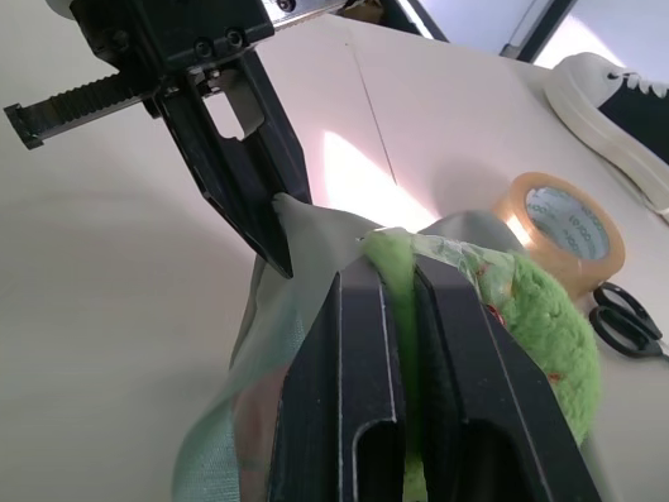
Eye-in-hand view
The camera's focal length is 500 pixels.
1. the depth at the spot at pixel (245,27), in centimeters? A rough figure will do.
approx. 16 centimeters
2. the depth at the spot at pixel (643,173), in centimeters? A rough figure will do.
approx. 52 centimeters
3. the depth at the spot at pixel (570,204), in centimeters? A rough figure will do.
approx. 41 centimeters
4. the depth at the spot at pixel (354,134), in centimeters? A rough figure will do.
approx. 43 centimeters
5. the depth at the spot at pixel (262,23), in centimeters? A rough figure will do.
approx. 16 centimeters
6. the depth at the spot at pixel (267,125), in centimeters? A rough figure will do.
approx. 17 centimeters
